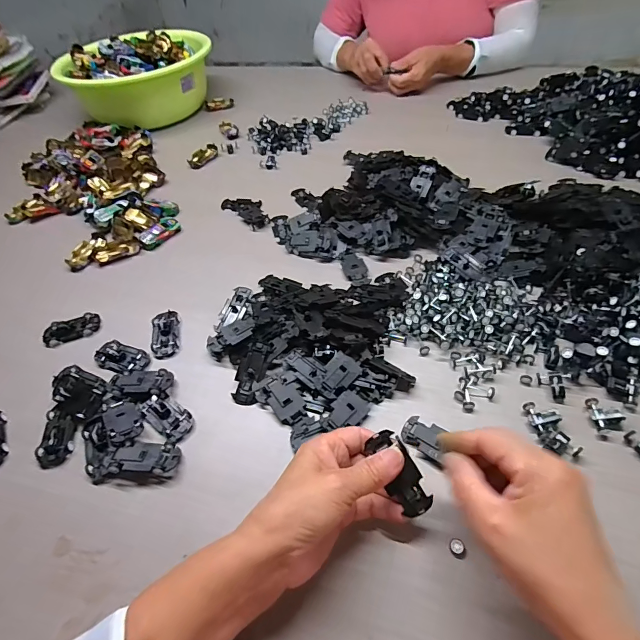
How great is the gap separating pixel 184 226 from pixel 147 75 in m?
0.351

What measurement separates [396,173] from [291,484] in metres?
0.486

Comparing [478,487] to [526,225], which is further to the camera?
[526,225]

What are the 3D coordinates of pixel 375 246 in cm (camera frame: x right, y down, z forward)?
(7.3, -9.7, 52.5)

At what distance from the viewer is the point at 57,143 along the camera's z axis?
0.735 m

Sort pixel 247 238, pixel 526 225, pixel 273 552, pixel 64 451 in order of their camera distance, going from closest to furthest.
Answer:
pixel 273 552
pixel 64 451
pixel 526 225
pixel 247 238

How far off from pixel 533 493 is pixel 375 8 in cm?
110.5

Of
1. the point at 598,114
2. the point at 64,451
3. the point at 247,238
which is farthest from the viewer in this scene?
the point at 598,114

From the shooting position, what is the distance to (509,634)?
266mm

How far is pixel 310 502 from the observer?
0.264m

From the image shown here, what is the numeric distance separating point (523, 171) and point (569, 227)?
18.8 cm

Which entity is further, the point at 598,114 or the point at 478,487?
the point at 598,114

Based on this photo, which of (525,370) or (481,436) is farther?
(525,370)

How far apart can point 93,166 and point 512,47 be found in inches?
35.54

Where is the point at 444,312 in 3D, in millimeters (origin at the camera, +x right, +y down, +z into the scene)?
(135, -9, 432)

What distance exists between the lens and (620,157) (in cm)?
60.9

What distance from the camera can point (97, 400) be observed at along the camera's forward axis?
1.314 feet

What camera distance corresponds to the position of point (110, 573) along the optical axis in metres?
0.316

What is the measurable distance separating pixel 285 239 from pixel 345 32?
796 mm

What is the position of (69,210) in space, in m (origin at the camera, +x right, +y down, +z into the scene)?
(-0.420, -0.184, 0.669)

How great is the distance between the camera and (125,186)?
0.665 m

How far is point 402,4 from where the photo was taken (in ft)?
3.049

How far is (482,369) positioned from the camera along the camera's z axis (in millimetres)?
397
